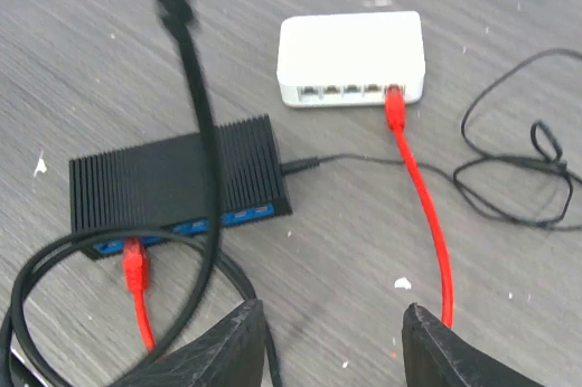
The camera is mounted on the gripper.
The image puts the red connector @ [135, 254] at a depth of 30.9 centimetres.
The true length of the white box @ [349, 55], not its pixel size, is 10.2 centimetres.
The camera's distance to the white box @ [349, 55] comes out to 34.0 centimetres.
